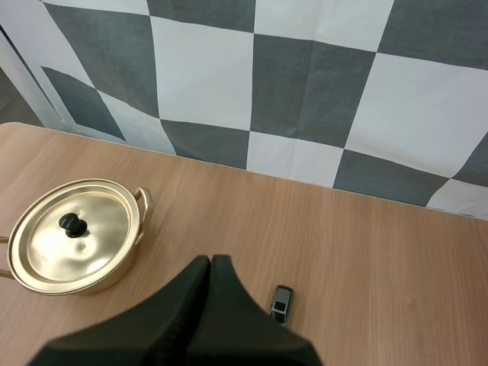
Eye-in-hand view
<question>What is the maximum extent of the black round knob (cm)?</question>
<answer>3.3 centimetres</answer>
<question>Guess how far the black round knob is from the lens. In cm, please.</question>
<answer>38.0 centimetres</answer>
